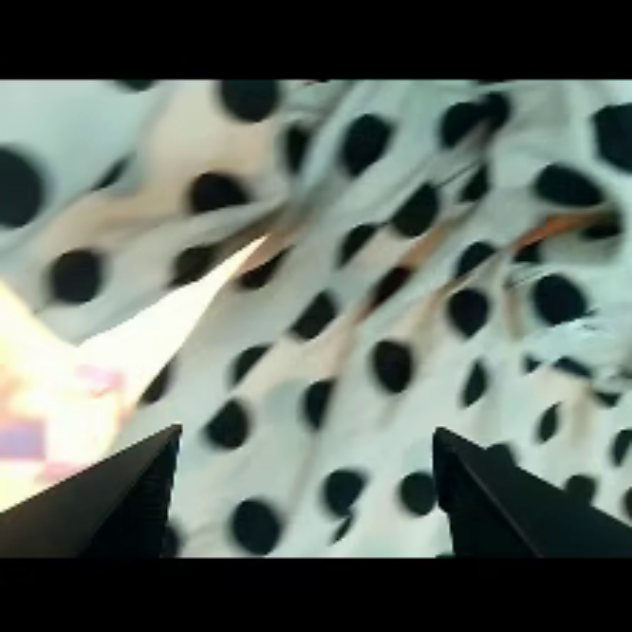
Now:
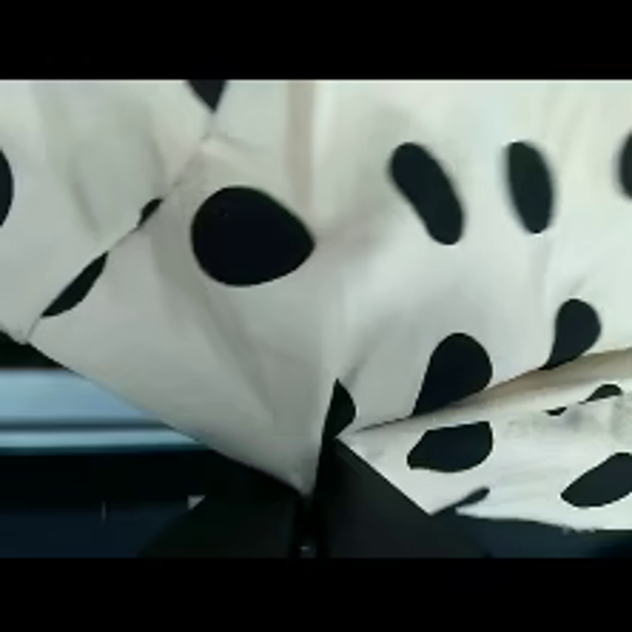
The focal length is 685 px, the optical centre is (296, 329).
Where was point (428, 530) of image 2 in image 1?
on the gripper
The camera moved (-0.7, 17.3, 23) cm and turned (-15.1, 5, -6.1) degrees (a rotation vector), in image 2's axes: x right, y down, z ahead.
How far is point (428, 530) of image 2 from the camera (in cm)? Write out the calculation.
In image 1: it moves with the camera, so can't triangulate
Estimated depth ≈ 11.0 cm
